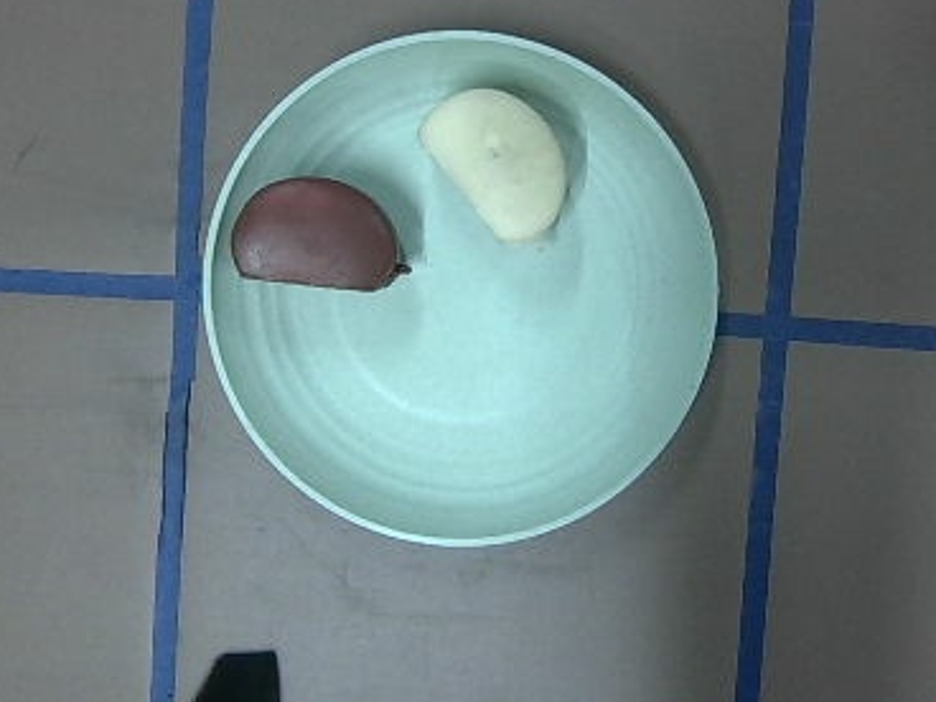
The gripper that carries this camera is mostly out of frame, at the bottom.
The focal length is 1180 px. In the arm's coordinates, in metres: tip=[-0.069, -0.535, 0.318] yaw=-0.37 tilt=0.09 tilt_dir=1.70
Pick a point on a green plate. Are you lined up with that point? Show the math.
Green plate: at (487, 428)
Where the gripper would land: (606, 374)
Error right in the image ≈ -0.049 m
Error up in the image ≈ -0.022 m
Image right, in the arm's axes = (cos(yaw), sin(yaw)) = (cos(-0.37), sin(-0.37)) = (0.932, -0.362)
Image up, in the arm's axes = (-sin(yaw), cos(yaw)) = (0.362, 0.932)
Move = error right * image right + error up * image up = -0.049 * (0.932, -0.362) + (-0.022) * (0.362, 0.932) = (-0.054, -0.003) m
Goal = tip + move = (-0.069, -0.535) + (-0.054, -0.003) = (-0.123, -0.538) m
Length of the move = sqrt((-0.054)^2 + (-0.003)^2) = 0.054 m
Lined up (within 0.02 m)? 0.054 >= 0.02, so no
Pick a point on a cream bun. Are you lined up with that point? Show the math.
Cream bun: at (497, 164)
Where the gripper would land: (606, 374)
Error right in the image ≈ -0.041 m
Error up in the image ≈ 0.084 m
Image right, in the arm's axes = (cos(yaw), sin(yaw)) = (cos(-0.37), sin(-0.37)) = (0.932, -0.362)
Image up, in the arm's axes = (-sin(yaw), cos(yaw)) = (0.362, 0.932)
Move = error right * image right + error up * image up = -0.041 * (0.932, -0.362) + 0.084 * (0.362, 0.932) = (-0.008, 0.093) m
Goal = tip + move = (-0.069, -0.535) + (-0.008, 0.093) = (-0.077, -0.442) m
Length of the move = sqrt((-0.008)^2 + 0.093^2) = 0.093 m
Lined up (within 0.02 m)? 0.093 >= 0.02, so no
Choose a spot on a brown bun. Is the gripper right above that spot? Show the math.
Brown bun: at (319, 235)
Where the gripper would land: (606, 374)
Error right in the image ≈ -0.109 m
Error up in the image ≈ 0.057 m
Image right, in the arm's axes = (cos(yaw), sin(yaw)) = (cos(-0.37), sin(-0.37)) = (0.932, -0.362)
Image up, in the arm's axes = (-sin(yaw), cos(yaw)) = (0.362, 0.932)
Move = error right * image right + error up * image up = -0.109 * (0.932, -0.362) + 0.057 * (0.362, 0.932) = (-0.081, 0.093) m
Goal = tip + move = (-0.069, -0.535) + (-0.081, 0.093) = (-0.150, -0.442) m
Length of the move = sqrt((-0.081)^2 + 0.093^2) = 0.123 m
Lined up (within 0.02 m)? 0.123 >= 0.02, so no
